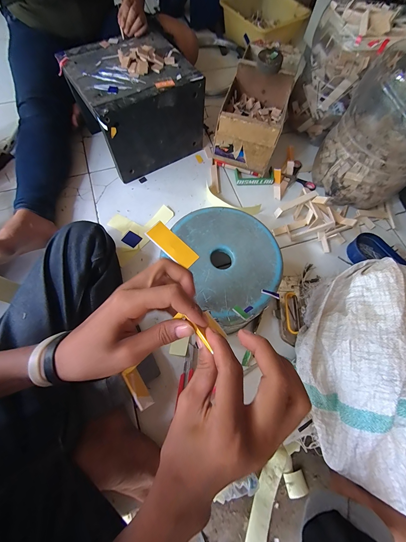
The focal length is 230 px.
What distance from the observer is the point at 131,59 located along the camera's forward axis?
0.538 metres

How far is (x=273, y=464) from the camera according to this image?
21.72 inches

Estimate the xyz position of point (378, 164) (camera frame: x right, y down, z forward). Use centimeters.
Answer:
(41.1, -25.1, 54.3)

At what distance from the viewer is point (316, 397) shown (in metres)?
0.459

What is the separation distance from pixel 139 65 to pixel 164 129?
0.471 ft

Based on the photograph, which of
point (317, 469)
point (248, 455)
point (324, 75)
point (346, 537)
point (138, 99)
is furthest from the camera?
point (324, 75)

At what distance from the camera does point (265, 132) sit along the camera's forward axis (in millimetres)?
556

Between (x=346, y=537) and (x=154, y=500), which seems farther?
(x=346, y=537)

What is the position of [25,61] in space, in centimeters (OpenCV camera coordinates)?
(-53.8, -63.5, 66.8)

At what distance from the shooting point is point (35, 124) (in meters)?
0.626

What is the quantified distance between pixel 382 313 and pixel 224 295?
286mm

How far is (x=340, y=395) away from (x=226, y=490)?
1.108 ft

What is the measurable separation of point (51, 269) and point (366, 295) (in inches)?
23.53

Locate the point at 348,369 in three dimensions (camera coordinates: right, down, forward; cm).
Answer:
(26.0, 17.5, 42.3)

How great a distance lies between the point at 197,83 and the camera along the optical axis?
552 mm

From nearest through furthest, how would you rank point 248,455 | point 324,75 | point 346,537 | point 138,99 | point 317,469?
point 248,455 < point 346,537 < point 138,99 < point 317,469 < point 324,75

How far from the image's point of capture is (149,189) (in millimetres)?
671

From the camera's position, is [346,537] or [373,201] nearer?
[346,537]

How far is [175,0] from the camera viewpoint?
946mm

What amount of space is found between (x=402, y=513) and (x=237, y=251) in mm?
560

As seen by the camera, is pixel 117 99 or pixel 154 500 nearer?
pixel 154 500

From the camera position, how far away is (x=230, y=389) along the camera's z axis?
0.173m

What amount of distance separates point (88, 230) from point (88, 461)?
40.4cm
